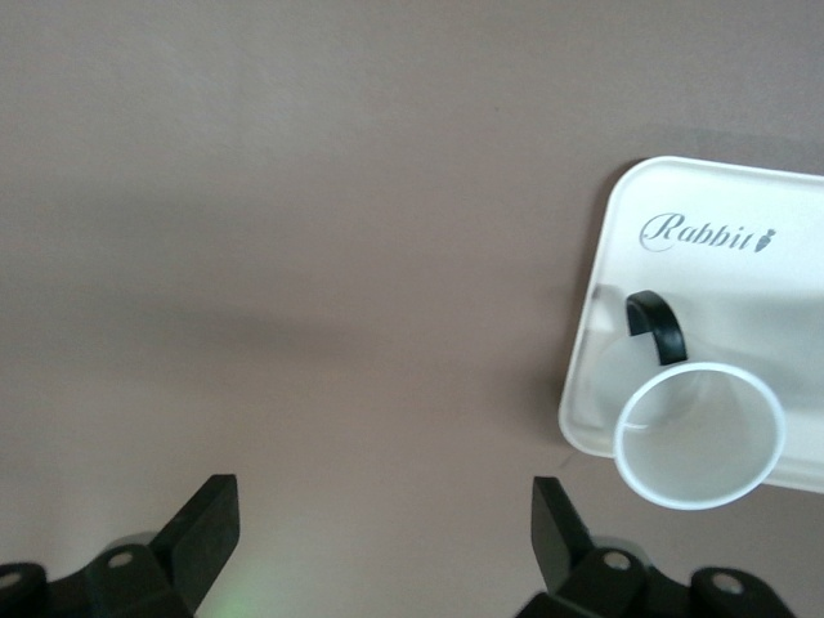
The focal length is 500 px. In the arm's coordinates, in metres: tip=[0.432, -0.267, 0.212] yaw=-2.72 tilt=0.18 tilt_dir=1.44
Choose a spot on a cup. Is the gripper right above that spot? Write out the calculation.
Cup: pixel (697, 421)
Going straight down, the gripper lands at: (430, 326)
Error right in the picture ≈ 0.194 m
Error up in the picture ≈ -0.067 m
Picture right, in the arm's axes = (cos(yaw), sin(yaw)) = (cos(-2.72), sin(-2.72)) = (-0.912, -0.409)
Picture up, in the arm's axes = (-sin(yaw), cos(yaw)) = (0.409, -0.912)
Move = error right × picture right + error up × picture up = 0.194 × (-0.912, -0.409) + (-0.067) × (0.409, -0.912) = (-0.204, -0.018) m
Goal = tip + move = (0.432, -0.267) + (-0.204, -0.018) = (0.228, -0.285) m
Distance to move = √((-0.204)² + (-0.018)²) = 0.205 m
Lined up (within 0.02 m)? 0.205 ≥ 0.02, so no
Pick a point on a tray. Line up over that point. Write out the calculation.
Tray: pixel (725, 238)
Going straight down, the gripper lands at: (430, 326)
Error right in the picture ≈ 0.204 m
Error up in the picture ≈ 0.063 m
Picture right, in the arm's axes = (cos(yaw), sin(yaw)) = (cos(-2.72), sin(-2.72)) = (-0.912, -0.409)
Picture up, in the arm's axes = (-sin(yaw), cos(yaw)) = (0.409, -0.912)
Move = error right × picture right + error up × picture up = 0.204 × (-0.912, -0.409) + 0.063 × (0.409, -0.912) = (-0.160, -0.141) m
Goal = tip + move = (0.432, -0.267) + (-0.160, -0.141) = (0.272, -0.408) m
Distance to move = √((-0.160)² + (-0.141)²) = 0.213 m
Lined up before moving (within 0.02 m)? 0.213 ≥ 0.02, so no
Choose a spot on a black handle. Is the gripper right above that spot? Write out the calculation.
Black handle: pixel (650, 314)
Going straight down, the gripper lands at: (430, 326)
Error right in the picture ≈ 0.136 m
Error up in the picture ≈ 0.025 m
Picture right, in the arm's axes = (cos(yaw), sin(yaw)) = (cos(-2.72), sin(-2.72)) = (-0.912, -0.409)
Picture up, in the arm's axes = (-sin(yaw), cos(yaw)) = (0.409, -0.912)
Move = error right × picture right + error up × picture up = 0.136 × (-0.912, -0.409) + 0.025 × (0.409, -0.912) = (-0.114, -0.078) m
Goal = tip + move = (0.432, -0.267) + (-0.114, -0.078) = (0.318, -0.345) m
Distance to move = √((-0.114)² + (-0.078)²) = 0.138 m
Lined up (within 0.02 m)? 0.138 ≥ 0.02, so no
